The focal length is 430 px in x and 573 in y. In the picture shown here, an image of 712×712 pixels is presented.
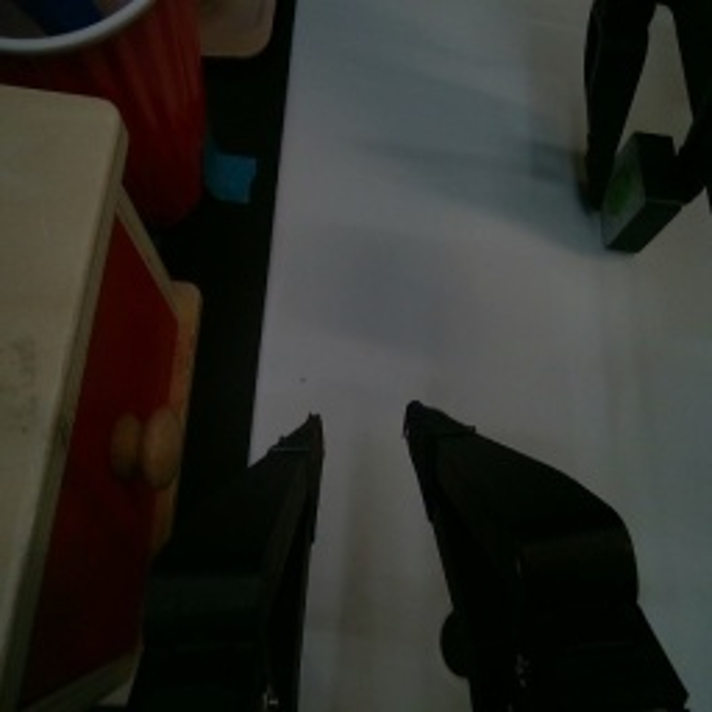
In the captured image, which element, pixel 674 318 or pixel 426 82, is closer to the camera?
pixel 674 318

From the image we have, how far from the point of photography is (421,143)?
28.1 cm

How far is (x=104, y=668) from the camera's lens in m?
0.149

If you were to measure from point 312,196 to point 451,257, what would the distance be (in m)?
0.090

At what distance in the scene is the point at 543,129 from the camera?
289 millimetres

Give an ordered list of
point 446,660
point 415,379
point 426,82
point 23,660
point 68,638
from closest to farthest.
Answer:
point 23,660, point 68,638, point 446,660, point 415,379, point 426,82

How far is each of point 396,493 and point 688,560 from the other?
0.497ft

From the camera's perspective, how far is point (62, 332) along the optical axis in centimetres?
11.2

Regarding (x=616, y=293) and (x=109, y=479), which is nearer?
(x=109, y=479)

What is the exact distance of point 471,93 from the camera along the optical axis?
0.967 ft

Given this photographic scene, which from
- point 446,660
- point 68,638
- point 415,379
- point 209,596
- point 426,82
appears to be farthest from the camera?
point 426,82

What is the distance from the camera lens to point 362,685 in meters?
0.195

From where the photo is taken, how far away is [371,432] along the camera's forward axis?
22.7 cm

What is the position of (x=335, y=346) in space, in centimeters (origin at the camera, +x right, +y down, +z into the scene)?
(-1.3, -0.5, 23.9)

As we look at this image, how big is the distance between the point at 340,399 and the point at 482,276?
102 millimetres

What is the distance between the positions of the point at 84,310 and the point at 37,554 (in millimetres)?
48

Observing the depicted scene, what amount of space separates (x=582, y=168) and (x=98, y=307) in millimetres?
286

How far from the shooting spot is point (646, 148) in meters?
0.233

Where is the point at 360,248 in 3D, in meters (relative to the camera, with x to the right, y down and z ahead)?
(0.001, -0.049, 0.257)

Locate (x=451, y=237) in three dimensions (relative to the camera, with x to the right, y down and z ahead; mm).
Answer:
(57, -55, 262)

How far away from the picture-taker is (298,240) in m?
0.256

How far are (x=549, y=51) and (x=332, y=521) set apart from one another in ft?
0.956

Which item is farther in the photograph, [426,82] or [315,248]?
[426,82]
